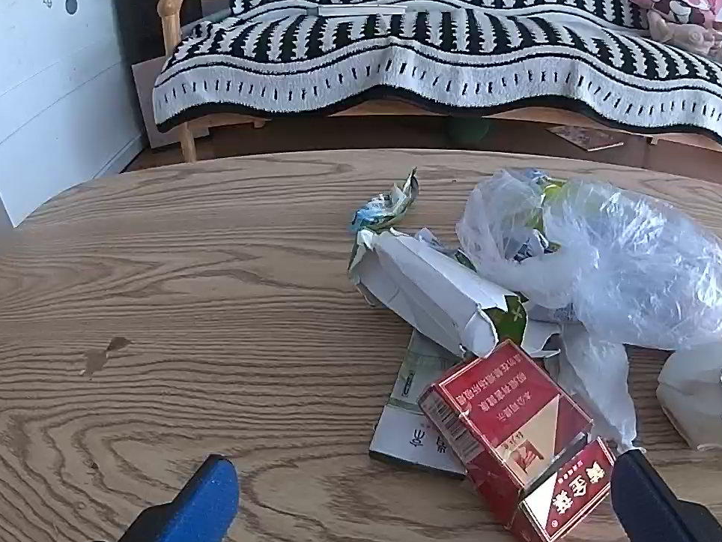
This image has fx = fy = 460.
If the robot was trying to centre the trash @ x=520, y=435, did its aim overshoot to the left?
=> yes
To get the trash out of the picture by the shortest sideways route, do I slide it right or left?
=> right
